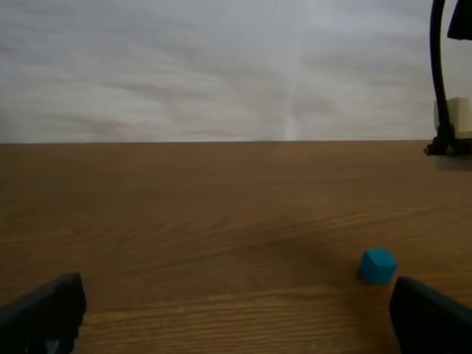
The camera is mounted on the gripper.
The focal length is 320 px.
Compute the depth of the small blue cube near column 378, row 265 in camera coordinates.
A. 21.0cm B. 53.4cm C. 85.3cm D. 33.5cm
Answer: D. 33.5cm
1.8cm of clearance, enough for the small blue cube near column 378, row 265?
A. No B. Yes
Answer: A. No
